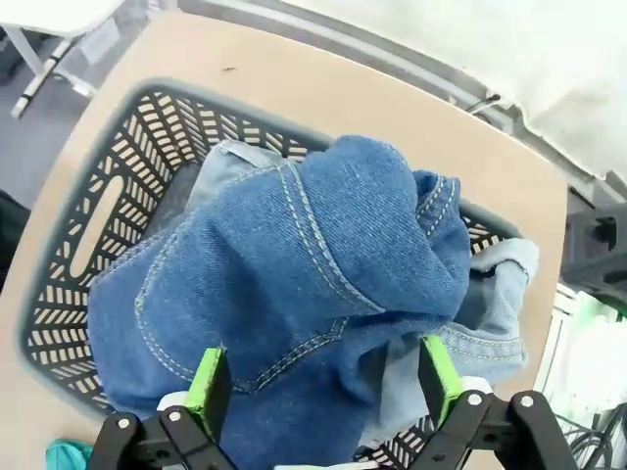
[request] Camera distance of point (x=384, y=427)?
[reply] around 207 millimetres
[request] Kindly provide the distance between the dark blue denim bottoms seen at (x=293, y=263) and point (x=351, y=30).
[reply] around 1557 millimetres
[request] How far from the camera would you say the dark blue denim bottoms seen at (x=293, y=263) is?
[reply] around 150 millimetres
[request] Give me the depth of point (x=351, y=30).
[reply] around 1391 millimetres
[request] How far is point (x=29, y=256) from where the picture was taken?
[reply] around 293 millimetres
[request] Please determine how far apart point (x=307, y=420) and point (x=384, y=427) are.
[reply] around 59 millimetres
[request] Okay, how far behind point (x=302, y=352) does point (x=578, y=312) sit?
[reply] around 292 millimetres
